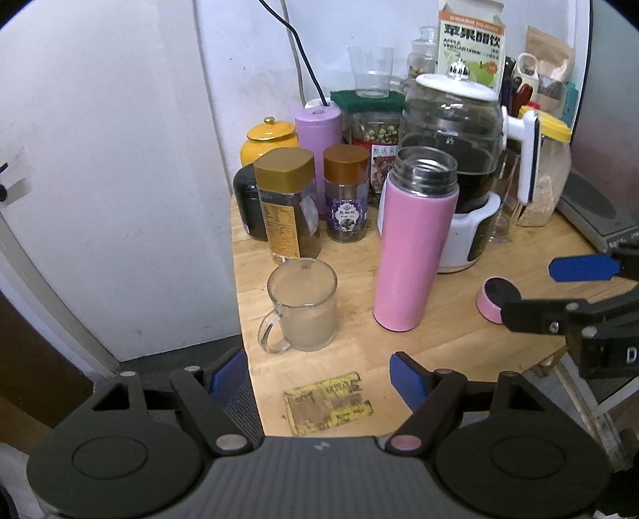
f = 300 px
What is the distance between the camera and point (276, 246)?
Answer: 0.400m
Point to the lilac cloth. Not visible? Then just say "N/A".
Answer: N/A
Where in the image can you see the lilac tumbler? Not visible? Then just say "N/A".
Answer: (320, 136)
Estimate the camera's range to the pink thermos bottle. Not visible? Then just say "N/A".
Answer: 0.249m
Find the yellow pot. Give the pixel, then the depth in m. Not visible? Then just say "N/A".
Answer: (269, 141), 0.454m
